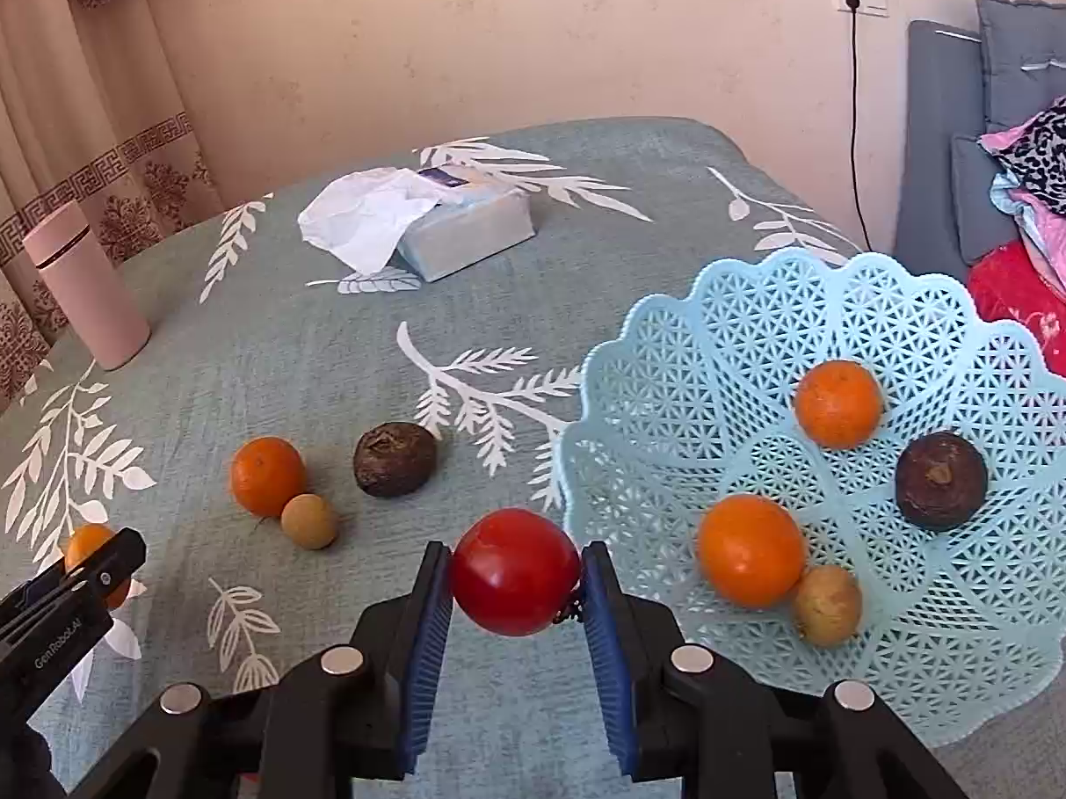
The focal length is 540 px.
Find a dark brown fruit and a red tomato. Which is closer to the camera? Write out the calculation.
Dark brown fruit: pixel (395, 460), depth ≈ 23.8 cm
Red tomato: pixel (516, 583), depth ≈ 11.0 cm
Compare the depths: 11.0 < 23.8
Closer: red tomato
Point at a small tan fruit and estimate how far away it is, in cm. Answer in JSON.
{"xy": [828, 605], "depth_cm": 14.6}
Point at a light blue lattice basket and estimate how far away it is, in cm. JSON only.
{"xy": [694, 341], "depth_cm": 23.2}
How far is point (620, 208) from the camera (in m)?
0.397
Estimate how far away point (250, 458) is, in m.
0.238
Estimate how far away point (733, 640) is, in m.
0.164
